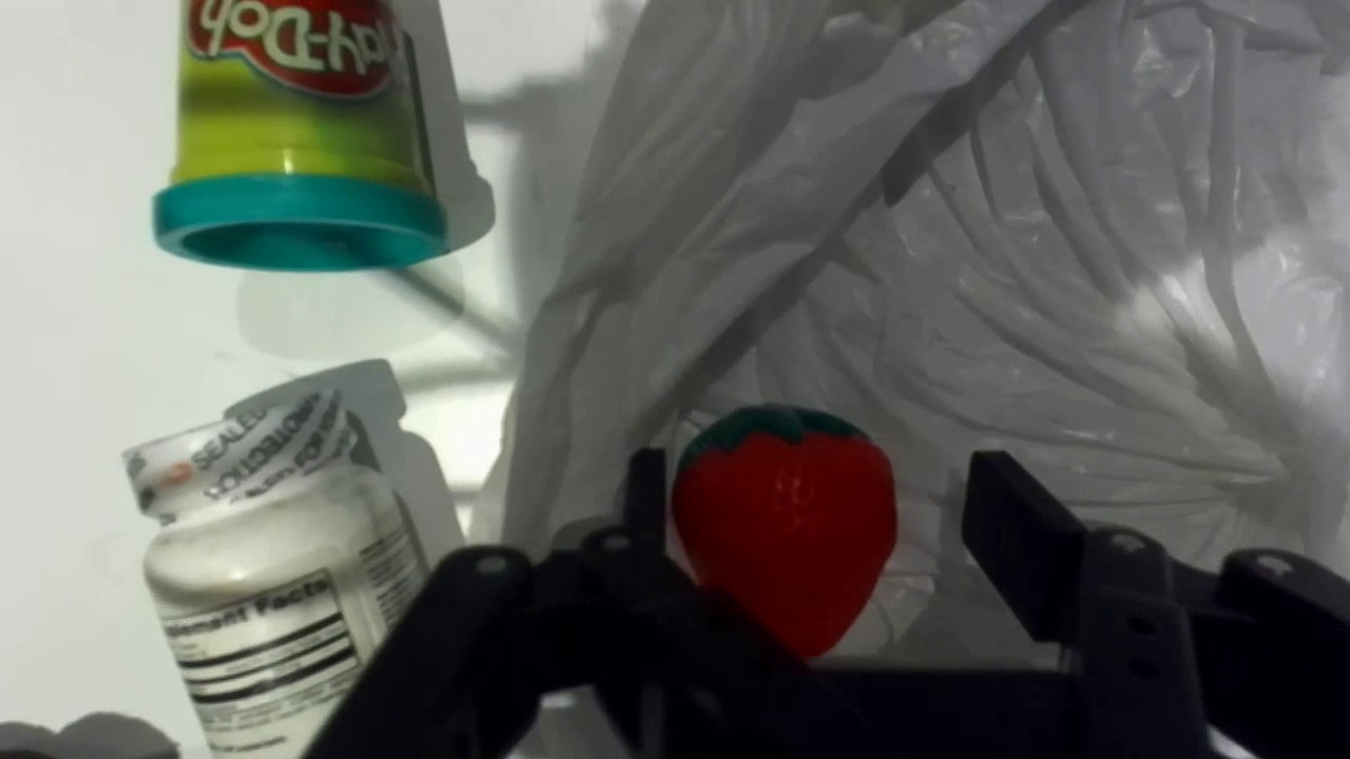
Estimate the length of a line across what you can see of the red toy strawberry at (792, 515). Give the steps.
Physical size ≈ 4.5 cm
Edges: (693, 439), (876, 580)
Size in the image = √((876 - 693)² + (580 - 439)²) = 231 px
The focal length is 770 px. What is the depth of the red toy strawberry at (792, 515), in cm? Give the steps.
Distance = focal length × physical size / size in the image = 770 × 4.5 / 231 = 15.0 cm
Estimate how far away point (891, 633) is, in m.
0.182
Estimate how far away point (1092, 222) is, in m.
0.172
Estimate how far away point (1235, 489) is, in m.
0.178
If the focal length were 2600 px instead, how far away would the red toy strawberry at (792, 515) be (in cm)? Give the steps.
Distance = focal length × physical size / size in the image = 2600 × 4.5 / 231 = 50.6 cm
